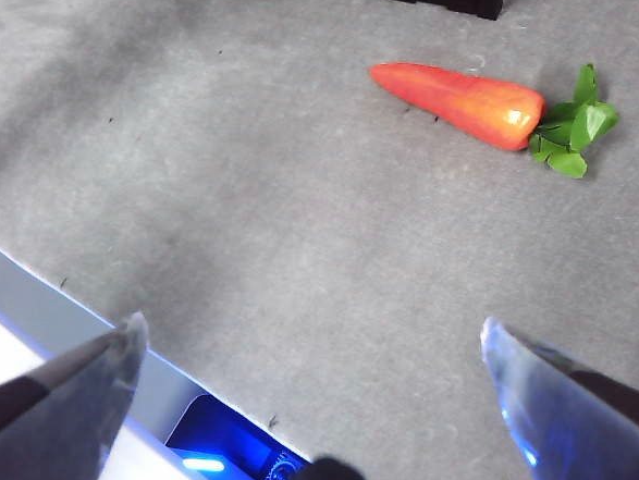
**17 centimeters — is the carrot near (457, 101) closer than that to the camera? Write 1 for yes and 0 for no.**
0

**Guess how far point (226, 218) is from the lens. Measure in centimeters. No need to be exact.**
~39 centimeters

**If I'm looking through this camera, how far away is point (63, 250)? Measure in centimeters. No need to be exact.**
~42 centimeters

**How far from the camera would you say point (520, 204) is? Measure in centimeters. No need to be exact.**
~33 centimeters

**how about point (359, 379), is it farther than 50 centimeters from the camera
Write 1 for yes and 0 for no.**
0

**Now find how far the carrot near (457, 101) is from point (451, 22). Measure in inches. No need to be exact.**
~4 inches

